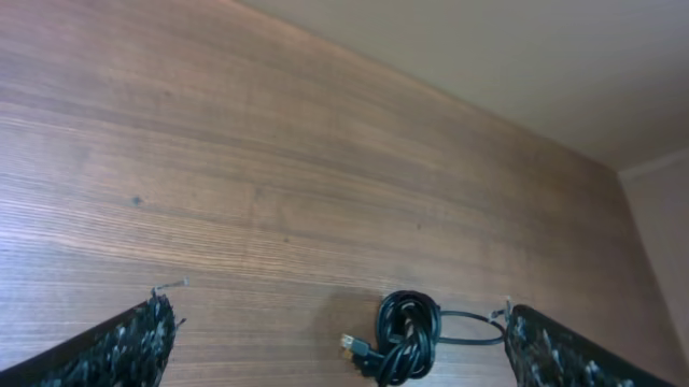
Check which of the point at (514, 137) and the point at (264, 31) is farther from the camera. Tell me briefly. The point at (514, 137) is further away.
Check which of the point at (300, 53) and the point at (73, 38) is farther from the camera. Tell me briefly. The point at (300, 53) is further away.
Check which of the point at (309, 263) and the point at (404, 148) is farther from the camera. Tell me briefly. The point at (404, 148) is further away.
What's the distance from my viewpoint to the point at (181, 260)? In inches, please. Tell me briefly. Maybe 13.2 inches.
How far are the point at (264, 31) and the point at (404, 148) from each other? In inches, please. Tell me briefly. Around 10.6 inches, point to point.
